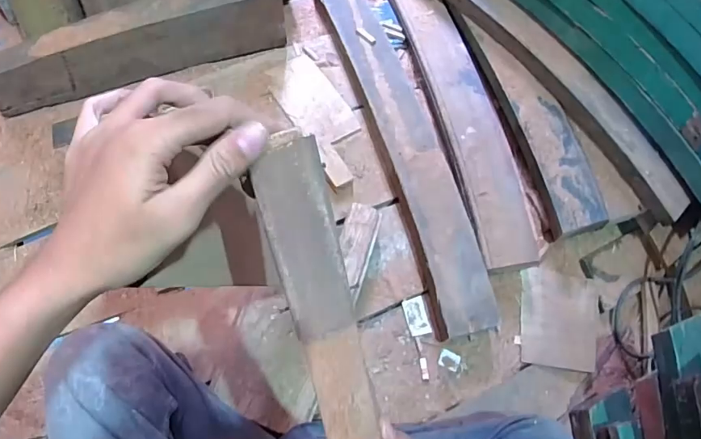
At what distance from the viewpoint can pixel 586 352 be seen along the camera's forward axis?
76.2 centimetres

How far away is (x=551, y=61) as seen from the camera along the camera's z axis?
0.831m

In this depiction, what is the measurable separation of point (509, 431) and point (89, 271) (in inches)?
21.05

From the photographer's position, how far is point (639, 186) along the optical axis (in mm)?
792

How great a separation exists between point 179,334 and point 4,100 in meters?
0.558

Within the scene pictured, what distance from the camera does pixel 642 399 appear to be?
0.619m

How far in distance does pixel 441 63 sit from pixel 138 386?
0.772 meters

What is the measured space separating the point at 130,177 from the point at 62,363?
305 millimetres

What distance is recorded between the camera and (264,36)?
89.1 cm

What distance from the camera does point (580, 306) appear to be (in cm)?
79.2

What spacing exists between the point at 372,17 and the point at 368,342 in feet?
2.099

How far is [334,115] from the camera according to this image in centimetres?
89.5

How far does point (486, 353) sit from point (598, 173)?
1.229 feet

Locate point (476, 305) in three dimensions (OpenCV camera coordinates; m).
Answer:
(0.193, 0.121, 0.720)

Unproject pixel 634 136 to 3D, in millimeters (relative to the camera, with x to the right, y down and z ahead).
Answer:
(512, -150, 760)

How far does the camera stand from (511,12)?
2.839ft

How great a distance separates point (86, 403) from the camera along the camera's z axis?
38.7 centimetres

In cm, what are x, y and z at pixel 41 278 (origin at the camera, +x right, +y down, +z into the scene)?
(-14.1, 2.6, 19.6)
